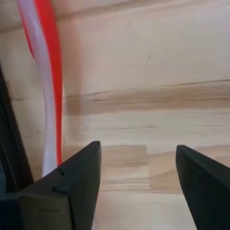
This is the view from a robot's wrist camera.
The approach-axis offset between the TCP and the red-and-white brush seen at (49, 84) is 72 millimetres.
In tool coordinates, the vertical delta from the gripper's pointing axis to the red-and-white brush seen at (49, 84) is 23 millimetres up.
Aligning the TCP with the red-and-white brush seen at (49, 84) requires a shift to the left.
